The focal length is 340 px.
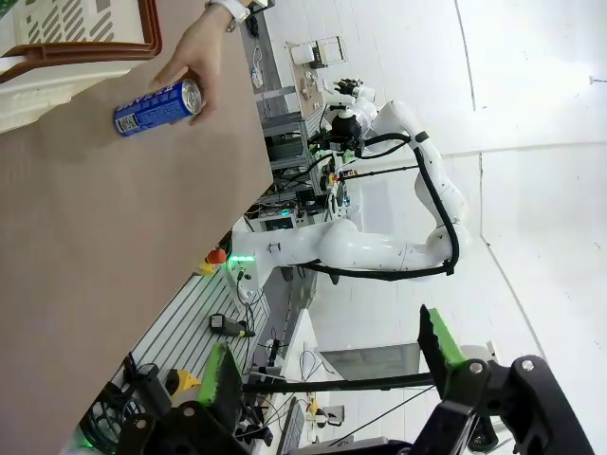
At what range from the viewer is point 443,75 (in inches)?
119.56

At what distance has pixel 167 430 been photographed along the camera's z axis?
0.278 feet

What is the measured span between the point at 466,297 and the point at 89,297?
334.2 centimetres

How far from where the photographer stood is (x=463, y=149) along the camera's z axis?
336.9 centimetres

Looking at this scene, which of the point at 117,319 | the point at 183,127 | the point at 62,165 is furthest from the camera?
the point at 183,127

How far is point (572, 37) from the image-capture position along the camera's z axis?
241.4 cm

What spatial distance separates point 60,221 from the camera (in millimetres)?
333

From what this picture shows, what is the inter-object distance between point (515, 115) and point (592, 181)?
1394mm

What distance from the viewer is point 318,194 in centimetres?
256.4

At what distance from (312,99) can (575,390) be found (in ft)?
10.075

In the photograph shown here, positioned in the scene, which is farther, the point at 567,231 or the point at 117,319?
the point at 567,231

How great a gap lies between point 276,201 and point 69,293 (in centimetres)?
250.5

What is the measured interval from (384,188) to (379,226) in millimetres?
439

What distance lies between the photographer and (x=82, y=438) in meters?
0.417

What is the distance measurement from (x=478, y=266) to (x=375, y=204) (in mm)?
1336

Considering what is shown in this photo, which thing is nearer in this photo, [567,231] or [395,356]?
[395,356]

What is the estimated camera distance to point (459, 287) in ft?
10.701

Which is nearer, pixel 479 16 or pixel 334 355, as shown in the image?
pixel 334 355

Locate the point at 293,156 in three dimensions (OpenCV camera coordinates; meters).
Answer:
(-0.124, -0.658, 2.499)

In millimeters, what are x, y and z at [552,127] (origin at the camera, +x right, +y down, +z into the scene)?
(2707, -1312, 2997)

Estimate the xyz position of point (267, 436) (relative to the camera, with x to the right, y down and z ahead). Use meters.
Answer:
(-0.121, 0.550, 0.873)

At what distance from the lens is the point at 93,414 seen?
0.453m

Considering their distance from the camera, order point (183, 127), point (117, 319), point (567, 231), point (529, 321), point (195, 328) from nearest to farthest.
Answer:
point (117, 319)
point (183, 127)
point (195, 328)
point (529, 321)
point (567, 231)
